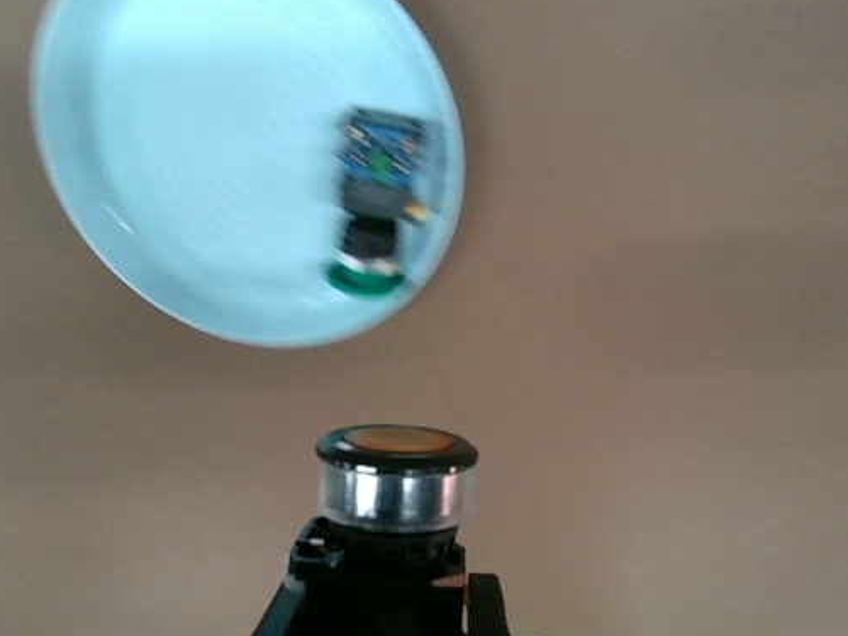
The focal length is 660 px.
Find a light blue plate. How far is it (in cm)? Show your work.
Location: (197, 77)
Edge pixels: (39, 148), (462, 148)
Size in the image = 462 - 39 = 423 px
Physical size ≈ 18.7 cm
Distance from the camera = focal length · physical size / size in the image = 660 · 18.7 / 423 = 29.2 cm
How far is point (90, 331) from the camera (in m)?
0.363
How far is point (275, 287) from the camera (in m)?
0.335
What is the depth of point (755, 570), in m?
0.430
